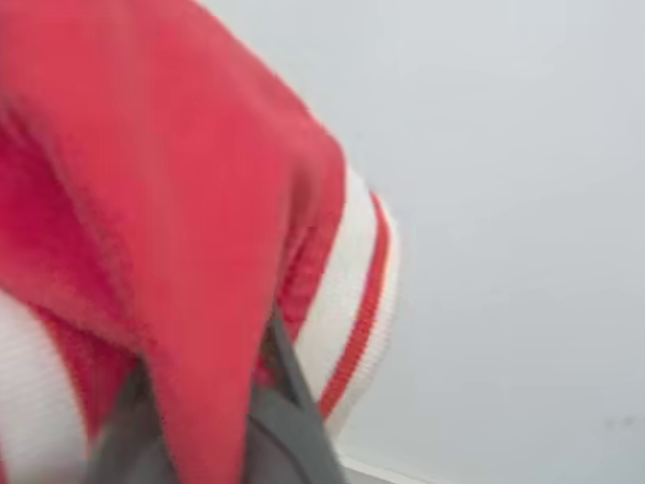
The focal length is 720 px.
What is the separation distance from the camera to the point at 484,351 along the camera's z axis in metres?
0.682

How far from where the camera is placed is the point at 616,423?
659mm

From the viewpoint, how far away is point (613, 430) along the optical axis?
0.663 m

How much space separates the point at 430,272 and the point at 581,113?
0.189m

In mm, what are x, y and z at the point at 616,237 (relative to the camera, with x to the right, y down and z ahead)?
(235, -4, 606)

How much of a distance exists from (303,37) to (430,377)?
0.348m

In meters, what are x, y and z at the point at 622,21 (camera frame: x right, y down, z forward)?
(0.218, -0.163, 0.551)

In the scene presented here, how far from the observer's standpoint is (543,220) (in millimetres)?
622

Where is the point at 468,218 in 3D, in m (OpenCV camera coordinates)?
(0.125, -0.021, 0.645)

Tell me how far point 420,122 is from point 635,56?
0.553ft

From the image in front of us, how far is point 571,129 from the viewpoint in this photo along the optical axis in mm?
590

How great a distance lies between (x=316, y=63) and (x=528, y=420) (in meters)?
0.386

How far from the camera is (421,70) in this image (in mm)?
614

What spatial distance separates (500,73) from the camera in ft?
1.948

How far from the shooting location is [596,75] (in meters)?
0.569

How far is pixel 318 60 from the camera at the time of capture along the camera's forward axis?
2.113 feet
